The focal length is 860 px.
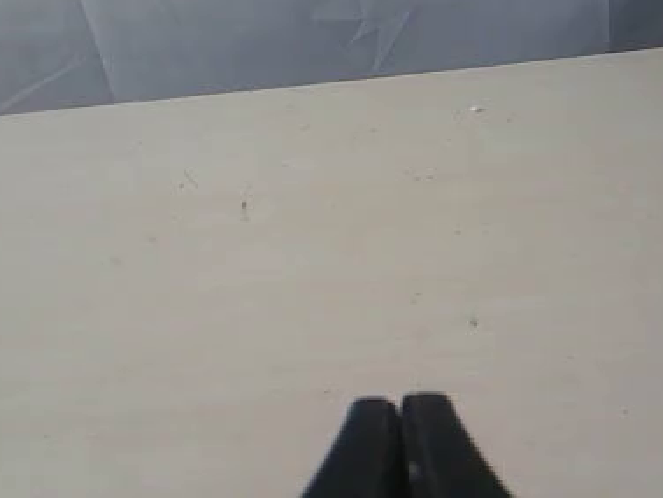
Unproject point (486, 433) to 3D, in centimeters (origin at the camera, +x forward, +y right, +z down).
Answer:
(36.1, 6.5, 7.7)

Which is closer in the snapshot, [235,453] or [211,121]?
[235,453]

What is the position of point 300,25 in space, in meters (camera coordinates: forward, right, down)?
(0.794, -0.028, -0.206)

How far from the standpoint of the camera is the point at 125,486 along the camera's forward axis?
1.192 ft

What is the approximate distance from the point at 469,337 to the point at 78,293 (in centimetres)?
21.5

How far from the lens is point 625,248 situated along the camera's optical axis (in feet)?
1.50

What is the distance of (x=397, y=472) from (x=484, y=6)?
0.73 m

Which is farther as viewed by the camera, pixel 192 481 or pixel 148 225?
pixel 148 225

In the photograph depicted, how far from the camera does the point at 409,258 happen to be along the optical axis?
0.47 meters

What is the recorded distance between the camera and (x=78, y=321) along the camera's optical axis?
0.46 metres

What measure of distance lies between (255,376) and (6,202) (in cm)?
26.0

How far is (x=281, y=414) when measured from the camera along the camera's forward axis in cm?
38.6

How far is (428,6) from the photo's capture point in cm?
77.5

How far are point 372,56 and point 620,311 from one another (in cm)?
45.5

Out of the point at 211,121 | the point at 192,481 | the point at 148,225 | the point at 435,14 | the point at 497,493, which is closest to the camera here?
the point at 497,493

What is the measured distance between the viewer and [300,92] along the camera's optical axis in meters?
0.68

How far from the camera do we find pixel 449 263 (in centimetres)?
46.5

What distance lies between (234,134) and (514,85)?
214 mm

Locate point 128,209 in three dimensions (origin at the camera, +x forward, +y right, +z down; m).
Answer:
(0.553, -0.126, -0.025)

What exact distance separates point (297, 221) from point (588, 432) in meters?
0.23

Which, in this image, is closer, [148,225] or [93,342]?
[93,342]

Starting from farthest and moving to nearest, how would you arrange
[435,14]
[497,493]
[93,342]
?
[435,14], [93,342], [497,493]

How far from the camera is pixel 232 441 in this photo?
0.38 m
